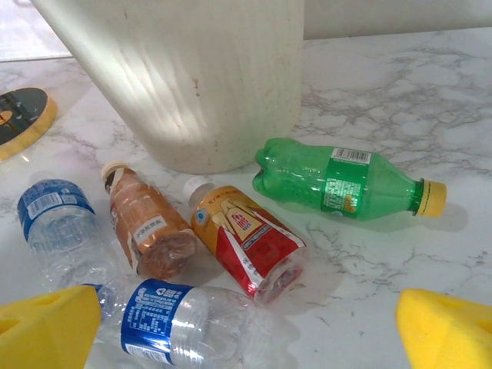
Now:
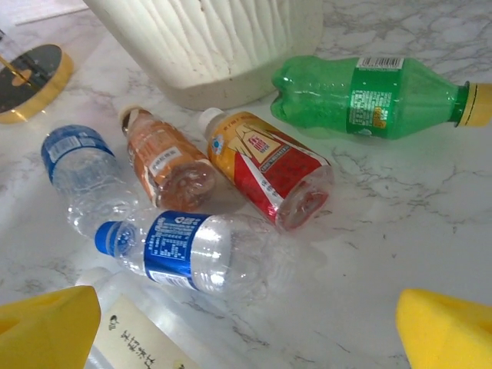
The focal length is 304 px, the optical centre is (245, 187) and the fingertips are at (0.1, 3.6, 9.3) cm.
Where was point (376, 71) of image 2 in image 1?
[348, 163]
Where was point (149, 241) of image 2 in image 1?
[128, 313]
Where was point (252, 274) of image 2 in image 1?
[230, 352]
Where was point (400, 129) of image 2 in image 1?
[367, 214]
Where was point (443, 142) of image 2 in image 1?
[404, 226]
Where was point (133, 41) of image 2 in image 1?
[126, 108]
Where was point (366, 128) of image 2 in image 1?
[338, 210]
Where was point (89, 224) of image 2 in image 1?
[64, 288]
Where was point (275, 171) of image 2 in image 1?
[256, 250]
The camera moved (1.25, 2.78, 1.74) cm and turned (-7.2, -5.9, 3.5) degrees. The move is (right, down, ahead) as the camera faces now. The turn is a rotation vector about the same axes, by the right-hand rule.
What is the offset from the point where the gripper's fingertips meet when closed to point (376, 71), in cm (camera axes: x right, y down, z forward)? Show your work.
Match in image 1: (348, 163)
Lens distortion: small
Corrected for the turn = (348, 163) rotated by (7.2, 5.9, -3.5) degrees = (384, 114)
Disparity in y = 114 - 71 = 43 px
Pixels from centre = 114 - 187 = -73 px
Depth = (focal length · move down - pixels from centre · move ahead) / disparity = (304 · 2.78 - (-73) · 1.74) / 43 = (845.12 - (-127.02)) / 43 = 972.14 / 43 = 22.6 cm
Right of the camera = (x - centre x) · depth / focal length = (376 - 245) · 22.6 / 304 = 9.7 cm
Down from the camera = (y - centre y) · depth / focal length = (71 - 187) · 22.6 / 304 = -8.6 cm
Offset = (right, down, depth) - fingertips = (9.7, -8.6, 22.6) - (0.1, 3.6, 9.3) = (9.6, -12.2, 13.3) cm
Between the fingers? no
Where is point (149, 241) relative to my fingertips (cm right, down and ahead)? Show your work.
Match in image 1: (128, 313)
Lens distortion: small
Corrected for the turn = (128, 313) rotated by (7.2, 5.9, -3.5) degrees = (173, 272)
Disparity in y = 272 - 241 = 31 px
Pixels from centre = 272 - 187 = 85 px
Depth = (focal length · move down - pixels from centre · move ahead) / disparity = (304 · 2.78 - 85 · 1.74) / 31 = (845.12 - 147.9) / 31 = 697.22 / 31 = 22.5 cm
Right of the camera = (x - centre x) · depth / focal length = (149 - 245) · 22.5 / 304 = -7.1 cm
Down from the camera = (y - centre y) · depth / focal length = (241 - 187) · 22.5 / 304 = 4.0 cm
Offset = (right, down, depth) - fingertips = (-7.1, 4.0, 22.5) - (0.1, 3.6, 9.3) = (-7.2, 0.4, 13.2) cm
Between the fingers? no
